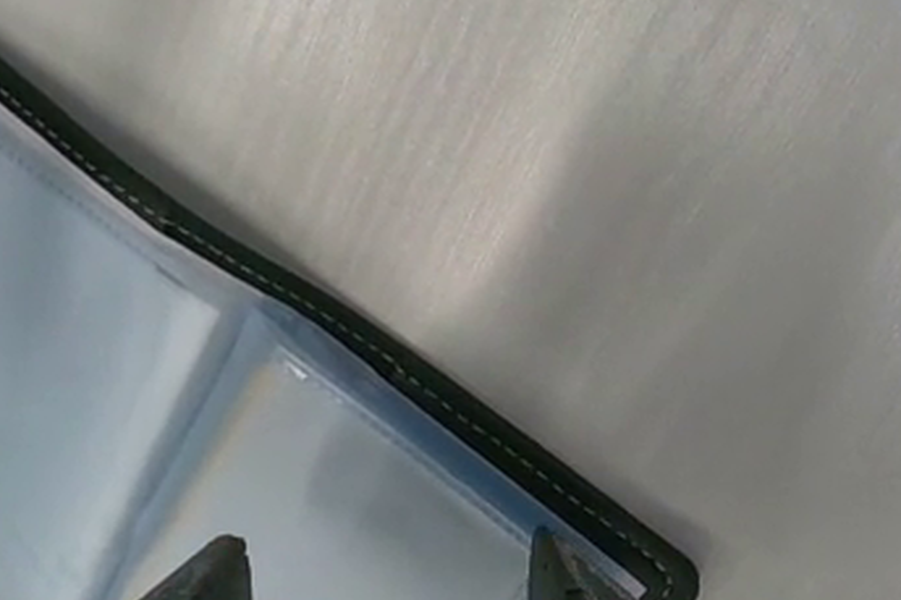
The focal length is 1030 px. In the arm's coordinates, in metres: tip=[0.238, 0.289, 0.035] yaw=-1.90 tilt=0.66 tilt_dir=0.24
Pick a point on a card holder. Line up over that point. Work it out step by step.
Card holder: pixel (129, 389)
Going straight down, the gripper lands at: (428, 517)
Error right in the image ≈ -0.054 m
Error up in the image ≈ 0.014 m
Image right, in the arm's axes = (cos(yaw), sin(yaw)) = (cos(-1.90), sin(-1.90)) = (-0.323, -0.946)
Image up, in the arm's axes = (-sin(yaw), cos(yaw)) = (0.946, -0.323)
Move = error right × image right + error up × image up = -0.054 × (-0.323, -0.946) + 0.014 × (0.946, -0.323) = (0.031, 0.047) m
Target = tip + move = (0.238, 0.289) + (0.031, 0.047) = (0.269, 0.336) m
Length of the move = √(0.031² + 0.047²) = 0.056 m
Already lined up (within 0.02 m)? 0.056 ≥ 0.02, so no
